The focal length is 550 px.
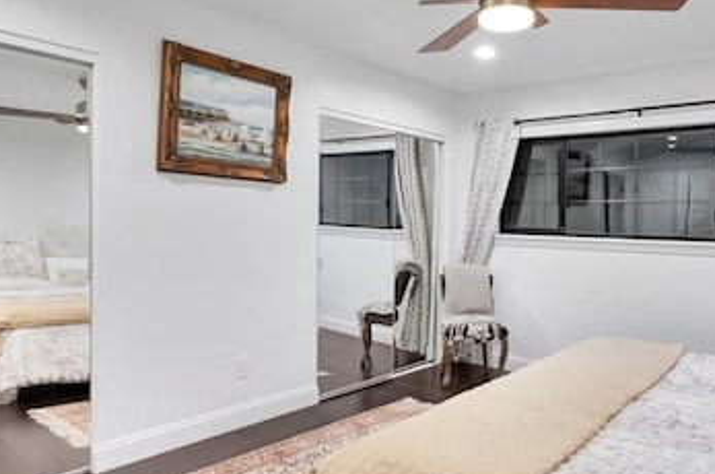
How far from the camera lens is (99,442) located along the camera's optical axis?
10.2ft

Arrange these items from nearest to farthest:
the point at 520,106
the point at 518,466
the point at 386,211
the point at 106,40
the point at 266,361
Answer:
the point at 518,466
the point at 106,40
the point at 266,361
the point at 520,106
the point at 386,211

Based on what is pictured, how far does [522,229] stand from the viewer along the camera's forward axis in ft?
15.8

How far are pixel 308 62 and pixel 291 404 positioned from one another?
233 cm

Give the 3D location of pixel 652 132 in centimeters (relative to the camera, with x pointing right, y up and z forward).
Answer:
(236, 83, 404)

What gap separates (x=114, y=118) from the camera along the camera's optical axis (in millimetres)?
3109

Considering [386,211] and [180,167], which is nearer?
[180,167]

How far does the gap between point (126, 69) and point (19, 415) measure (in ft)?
6.79

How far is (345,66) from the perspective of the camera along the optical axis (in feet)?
13.6

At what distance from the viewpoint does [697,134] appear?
379 cm

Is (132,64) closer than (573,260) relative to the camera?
Yes

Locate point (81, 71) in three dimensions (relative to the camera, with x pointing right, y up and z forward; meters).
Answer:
(-1.35, 0.84, 3.12)

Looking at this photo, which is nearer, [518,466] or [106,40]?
[518,466]

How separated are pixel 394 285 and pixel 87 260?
2.77 metres

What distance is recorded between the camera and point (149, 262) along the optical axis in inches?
127

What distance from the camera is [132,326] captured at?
317 centimetres

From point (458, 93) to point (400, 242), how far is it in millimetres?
1606

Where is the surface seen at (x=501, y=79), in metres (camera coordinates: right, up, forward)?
(1.25, 1.34, 4.53)

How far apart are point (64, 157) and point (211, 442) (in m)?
1.78

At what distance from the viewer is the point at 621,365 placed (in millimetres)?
2378

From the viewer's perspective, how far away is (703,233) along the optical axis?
12.3 feet

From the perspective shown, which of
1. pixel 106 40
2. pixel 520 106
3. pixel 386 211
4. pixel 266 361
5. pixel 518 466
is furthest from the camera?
pixel 386 211

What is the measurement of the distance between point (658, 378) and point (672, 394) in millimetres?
179
